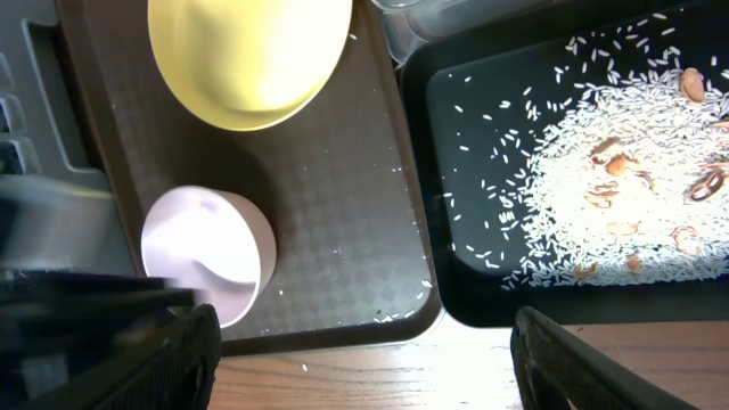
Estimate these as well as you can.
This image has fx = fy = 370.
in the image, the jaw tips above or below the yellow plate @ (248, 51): below
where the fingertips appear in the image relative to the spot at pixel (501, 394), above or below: above
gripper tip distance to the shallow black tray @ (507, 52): 22.6 centimeters
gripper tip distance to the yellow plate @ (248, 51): 28.2 centimeters
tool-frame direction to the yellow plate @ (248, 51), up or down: up
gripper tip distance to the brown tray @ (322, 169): 22.0 centimeters
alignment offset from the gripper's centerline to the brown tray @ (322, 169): left by 3.3 centimeters, down by 2.9 centimeters
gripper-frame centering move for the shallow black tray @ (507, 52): right by 9.7 centimeters, up by 6.0 centimeters
